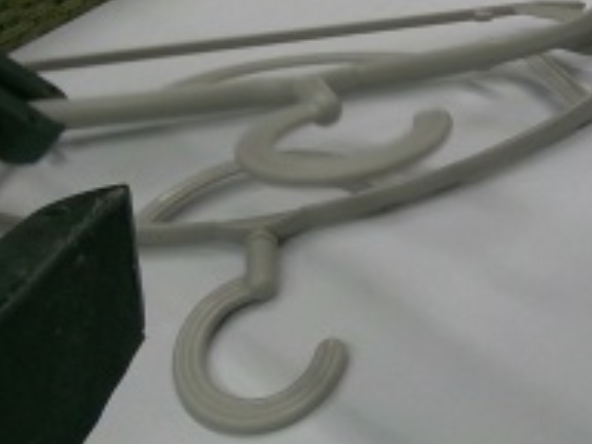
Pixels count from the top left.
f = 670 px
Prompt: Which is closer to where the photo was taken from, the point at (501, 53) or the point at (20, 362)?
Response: The point at (20, 362), it seems.

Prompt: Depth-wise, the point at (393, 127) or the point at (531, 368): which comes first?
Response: The point at (531, 368) is the nearer one.

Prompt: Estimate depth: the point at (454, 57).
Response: Its depth is about 338 millimeters.

